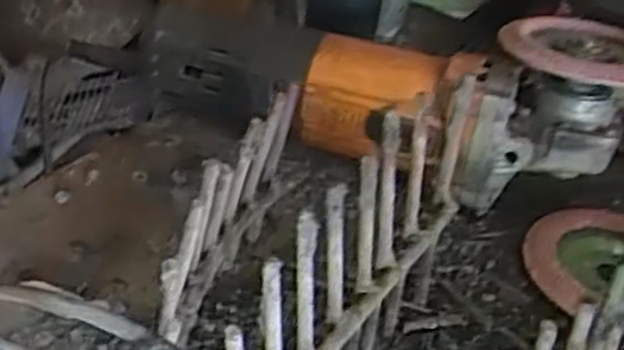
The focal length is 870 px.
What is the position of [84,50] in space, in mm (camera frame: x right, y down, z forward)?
(-365, -201, 1396)

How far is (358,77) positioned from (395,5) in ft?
0.64

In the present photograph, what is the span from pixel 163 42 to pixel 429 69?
0.523 ft

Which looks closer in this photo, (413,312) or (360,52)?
(413,312)

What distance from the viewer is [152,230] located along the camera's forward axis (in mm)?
439

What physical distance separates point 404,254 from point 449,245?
9.9 centimetres

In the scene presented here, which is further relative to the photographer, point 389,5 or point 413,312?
point 389,5

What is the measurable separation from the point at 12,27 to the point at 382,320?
119.6cm

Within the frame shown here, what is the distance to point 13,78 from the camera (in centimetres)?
119.6

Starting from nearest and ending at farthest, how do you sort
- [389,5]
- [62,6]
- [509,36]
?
[509,36], [389,5], [62,6]

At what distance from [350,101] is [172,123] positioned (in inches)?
4.53

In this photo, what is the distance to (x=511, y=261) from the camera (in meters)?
0.45

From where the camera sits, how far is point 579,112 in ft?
1.45

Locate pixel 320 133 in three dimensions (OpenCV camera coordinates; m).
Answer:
(0.005, -0.023, 0.489)

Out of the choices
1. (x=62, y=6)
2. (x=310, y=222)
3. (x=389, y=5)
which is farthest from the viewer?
(x=62, y=6)

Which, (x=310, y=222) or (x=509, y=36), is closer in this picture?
(x=310, y=222)

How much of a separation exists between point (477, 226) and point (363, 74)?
10.4 cm

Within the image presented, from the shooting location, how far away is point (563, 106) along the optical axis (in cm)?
44.3

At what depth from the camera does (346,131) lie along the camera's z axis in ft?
1.59

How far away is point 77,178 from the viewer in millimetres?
459

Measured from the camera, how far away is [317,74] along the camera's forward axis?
0.48 m

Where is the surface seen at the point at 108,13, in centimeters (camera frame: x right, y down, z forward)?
(-32.7, -26.0, 139.9)

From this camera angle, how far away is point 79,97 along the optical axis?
1.34 metres
